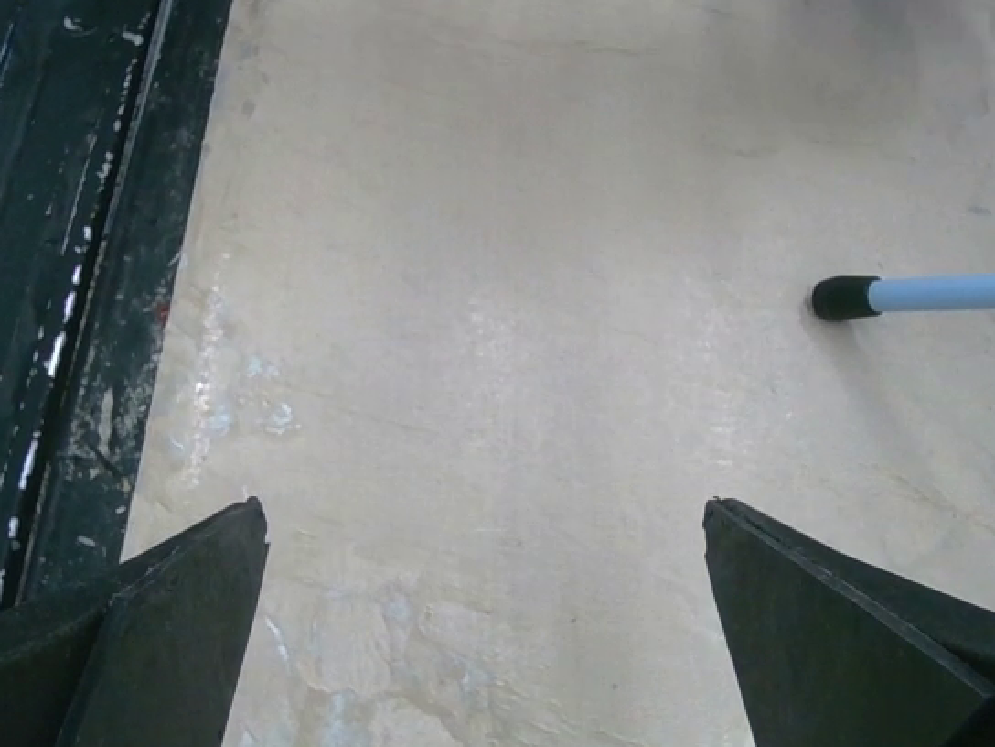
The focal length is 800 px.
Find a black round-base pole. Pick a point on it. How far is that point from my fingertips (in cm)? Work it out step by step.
Where the fingertips would meet: at (484, 522), depth ≈ 14.6 cm
Black round-base pole: at (840, 297), depth ≈ 33.6 cm
Ahead = object depth − fingertip depth = 33.6 − 14.6 = 19.0 cm
Right of the fingertips ≈ 14.8 cm
Down from the fingertips ≈ -4.8 cm
Straight-line distance = √(ahead² + right² + down²) = √(19.0² + 14.8² + (-4.8)²) = 24.6 cm
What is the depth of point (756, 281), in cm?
35.7
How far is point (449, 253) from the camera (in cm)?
35.5
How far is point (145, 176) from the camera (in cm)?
36.9
